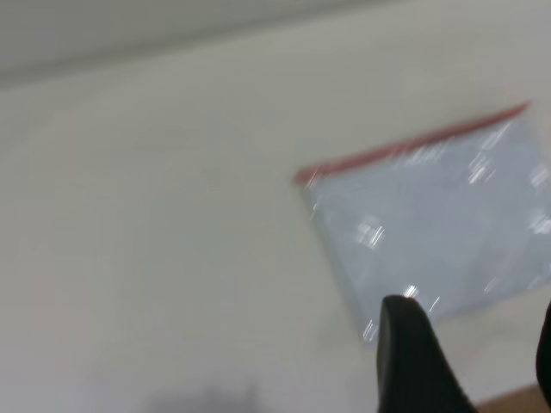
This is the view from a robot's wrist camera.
What's the distance from my viewpoint to the spot at (311, 70)? Answer: 0.62 meters
Point to the bag. Answer: (430, 224)
the depth at the spot at (296, 201)? Answer: 0.56 meters
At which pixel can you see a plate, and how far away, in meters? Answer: Not in view
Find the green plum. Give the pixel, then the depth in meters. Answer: No green plum in view
